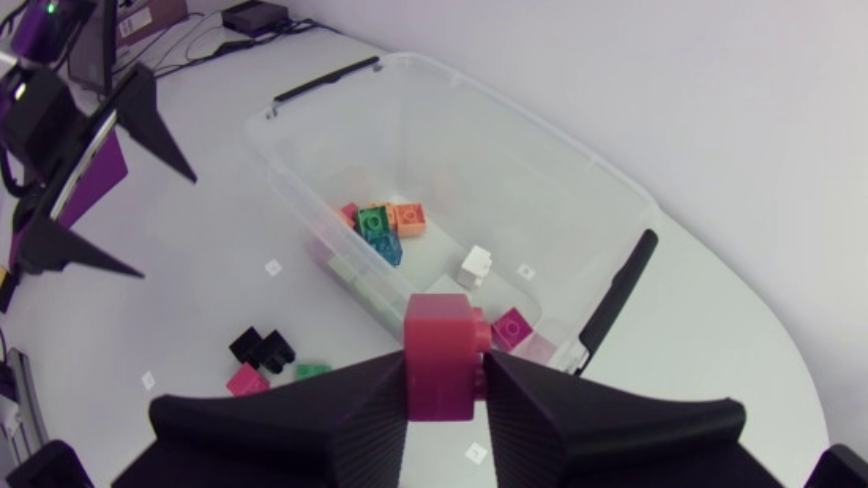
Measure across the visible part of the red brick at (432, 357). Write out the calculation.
Real size ≈ 2.2 cm
Endpoints: (403, 357), (482, 357)
Size in the image = 482 - 403 = 79 px
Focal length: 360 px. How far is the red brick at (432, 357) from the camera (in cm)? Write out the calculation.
Distance from the camera = focal length × real size / size in the image = 360 × 2.2 / 79 = 10.0 cm
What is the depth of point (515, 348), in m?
0.321
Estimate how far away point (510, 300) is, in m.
0.376
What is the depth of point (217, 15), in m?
0.817
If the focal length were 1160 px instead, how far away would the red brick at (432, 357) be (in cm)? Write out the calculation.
Distance from the camera = focal length × real size / size in the image = 1160 × 2.2 / 79 = 32.3 cm
